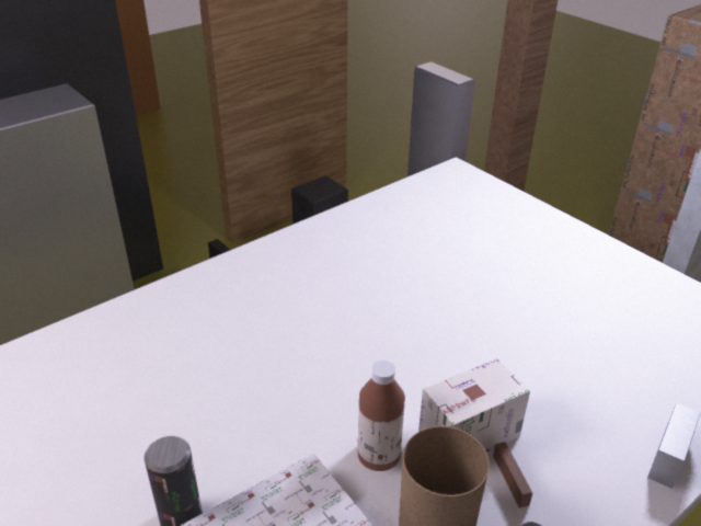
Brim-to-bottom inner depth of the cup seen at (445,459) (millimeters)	121
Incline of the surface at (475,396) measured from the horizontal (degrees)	0
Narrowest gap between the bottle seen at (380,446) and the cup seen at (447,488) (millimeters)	52
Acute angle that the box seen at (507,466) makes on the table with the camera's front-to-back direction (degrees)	14
